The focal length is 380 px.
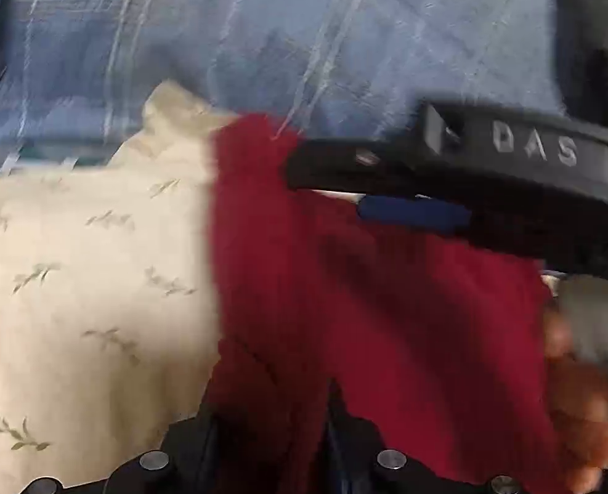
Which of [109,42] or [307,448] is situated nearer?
[307,448]

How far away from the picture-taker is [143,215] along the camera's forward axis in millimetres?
204

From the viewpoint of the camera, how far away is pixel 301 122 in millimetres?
301

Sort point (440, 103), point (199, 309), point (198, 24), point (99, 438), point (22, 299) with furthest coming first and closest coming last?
point (198, 24) → point (199, 309) → point (22, 299) → point (99, 438) → point (440, 103)

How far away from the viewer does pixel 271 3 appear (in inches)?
9.69

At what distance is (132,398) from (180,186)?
145mm

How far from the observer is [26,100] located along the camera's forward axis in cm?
22.4

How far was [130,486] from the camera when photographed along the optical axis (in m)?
0.059

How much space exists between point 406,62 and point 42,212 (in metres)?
0.301

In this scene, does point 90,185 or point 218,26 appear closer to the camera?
point 90,185

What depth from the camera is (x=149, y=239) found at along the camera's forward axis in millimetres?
194

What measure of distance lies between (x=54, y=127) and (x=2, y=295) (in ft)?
0.563

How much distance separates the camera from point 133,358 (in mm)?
144

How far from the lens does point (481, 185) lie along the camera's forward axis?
0.087 meters

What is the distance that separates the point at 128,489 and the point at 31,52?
29.8 centimetres

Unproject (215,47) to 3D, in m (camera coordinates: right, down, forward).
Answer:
(-0.061, -0.149, 0.248)

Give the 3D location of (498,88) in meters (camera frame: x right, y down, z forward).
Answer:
(0.206, -0.172, 0.340)

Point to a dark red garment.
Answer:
[391,313]
